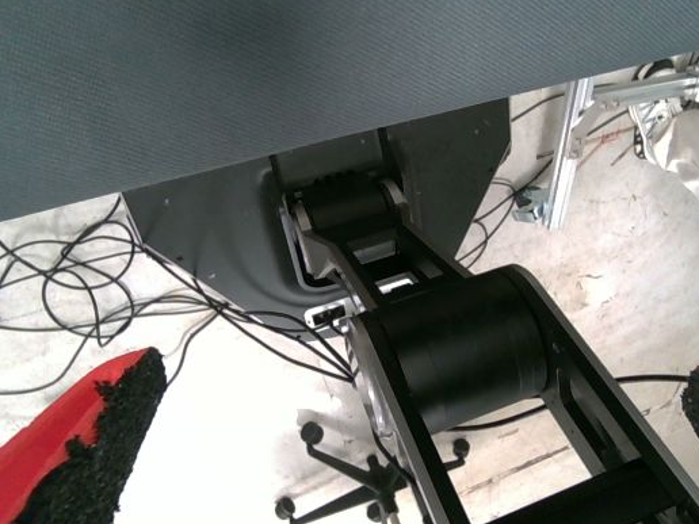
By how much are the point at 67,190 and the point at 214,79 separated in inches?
1.78

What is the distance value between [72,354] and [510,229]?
116.4cm

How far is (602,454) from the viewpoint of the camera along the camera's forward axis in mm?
409

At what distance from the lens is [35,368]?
125.3cm

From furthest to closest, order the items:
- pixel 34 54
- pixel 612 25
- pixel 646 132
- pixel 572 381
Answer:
pixel 646 132
pixel 572 381
pixel 612 25
pixel 34 54

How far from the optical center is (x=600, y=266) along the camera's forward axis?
1679mm

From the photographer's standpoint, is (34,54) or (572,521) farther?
(572,521)

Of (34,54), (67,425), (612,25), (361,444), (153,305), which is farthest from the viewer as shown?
(361,444)

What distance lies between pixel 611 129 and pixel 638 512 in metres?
1.272

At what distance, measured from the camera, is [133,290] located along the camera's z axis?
1207mm

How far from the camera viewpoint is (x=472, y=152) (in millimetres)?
896

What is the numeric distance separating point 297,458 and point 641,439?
1520 mm

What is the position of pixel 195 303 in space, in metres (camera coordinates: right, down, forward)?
(-0.364, 0.099, 1.274)

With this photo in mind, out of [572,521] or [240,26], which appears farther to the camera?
[572,521]

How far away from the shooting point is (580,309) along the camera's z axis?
5.857 feet

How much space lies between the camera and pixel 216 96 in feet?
0.418

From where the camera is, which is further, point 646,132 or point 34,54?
point 646,132

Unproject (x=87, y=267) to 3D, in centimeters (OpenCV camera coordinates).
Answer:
(-55.4, 1.1, 114.2)

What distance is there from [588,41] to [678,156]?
1.549m

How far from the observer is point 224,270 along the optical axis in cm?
87.9

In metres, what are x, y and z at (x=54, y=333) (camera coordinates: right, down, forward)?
(-0.661, 0.161, 1.214)

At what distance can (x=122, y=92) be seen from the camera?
0.396ft

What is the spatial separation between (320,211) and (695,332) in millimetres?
2025
